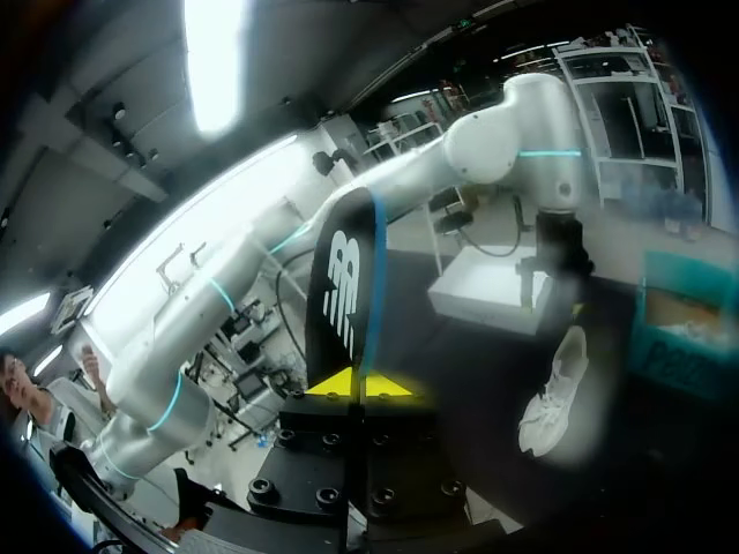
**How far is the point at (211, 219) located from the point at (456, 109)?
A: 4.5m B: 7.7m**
A

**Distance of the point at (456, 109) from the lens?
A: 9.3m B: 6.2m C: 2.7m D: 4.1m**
C

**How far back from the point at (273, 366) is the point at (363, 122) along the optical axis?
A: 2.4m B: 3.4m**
A

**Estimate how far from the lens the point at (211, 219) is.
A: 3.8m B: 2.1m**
A

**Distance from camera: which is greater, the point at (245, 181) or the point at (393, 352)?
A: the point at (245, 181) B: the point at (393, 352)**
A

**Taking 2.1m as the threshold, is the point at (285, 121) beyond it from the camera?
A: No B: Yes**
B

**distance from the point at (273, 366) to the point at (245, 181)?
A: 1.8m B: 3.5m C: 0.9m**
B

